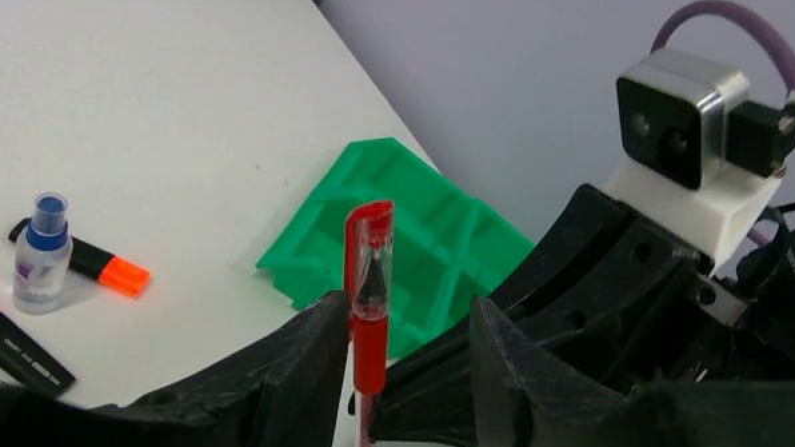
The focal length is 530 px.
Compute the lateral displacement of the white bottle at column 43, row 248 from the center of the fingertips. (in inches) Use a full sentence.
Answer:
Laterally, the white bottle at column 43, row 248 lies away from the gripper tips by 9.8 inches left.
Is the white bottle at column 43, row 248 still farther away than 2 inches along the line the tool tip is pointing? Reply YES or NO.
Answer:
YES
